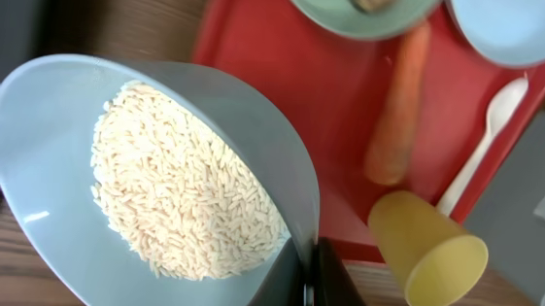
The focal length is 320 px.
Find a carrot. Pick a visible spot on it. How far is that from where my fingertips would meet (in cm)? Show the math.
Where the fingertips would meet: at (308, 252), depth ≈ 9.5 cm
Carrot: at (387, 157), depth ≈ 24.5 cm
Ahead = object depth - fingertip depth = 24.5 - 9.5 = 15.0 cm
Right of the fingertips ≈ 6.0 cm
Down from the fingertips ≈ -2.0 cm
Distance = sqrt(ahead^2 + right^2 + down^2) = sqrt(15.0^2 + 6.0^2 + (-2.0)^2) = 16.3 cm
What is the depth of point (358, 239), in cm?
31.6
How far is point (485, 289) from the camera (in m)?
0.437
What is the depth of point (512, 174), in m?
0.330
